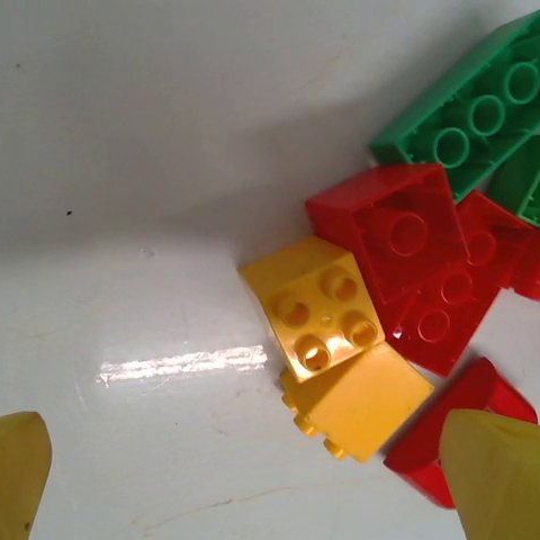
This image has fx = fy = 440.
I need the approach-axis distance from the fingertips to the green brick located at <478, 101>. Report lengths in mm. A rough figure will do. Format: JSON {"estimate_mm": 83}
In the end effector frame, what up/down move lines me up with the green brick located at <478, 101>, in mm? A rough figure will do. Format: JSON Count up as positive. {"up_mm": 59}
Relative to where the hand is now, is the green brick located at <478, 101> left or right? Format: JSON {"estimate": "right"}
